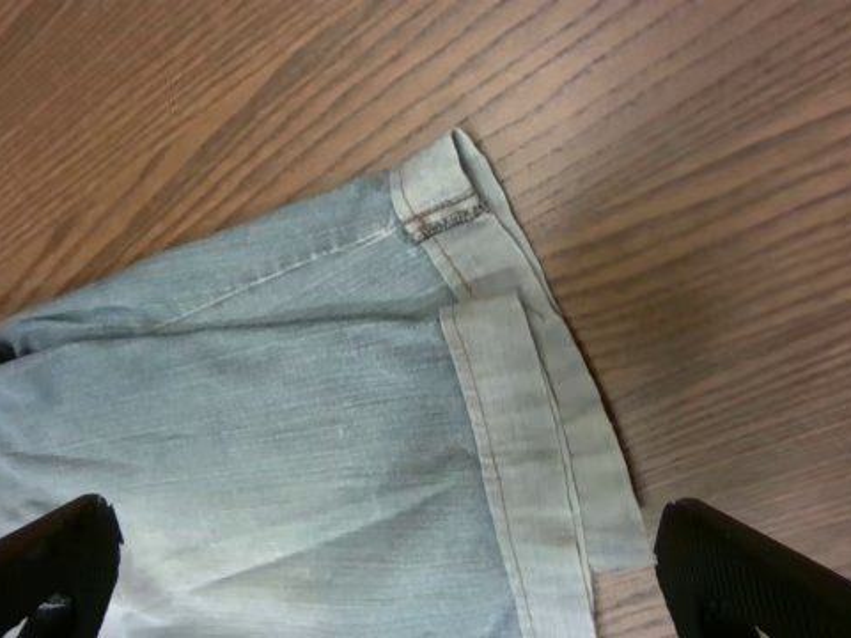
[request] Should the hand be moved left or right to match up with the faded light-blue denim shorts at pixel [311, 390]?
[reply] Left
[request] If the hand keeps moving straight where it points, how far until the fingertips are level with the faded light-blue denim shorts?
[reply] Approx. 0.171 m
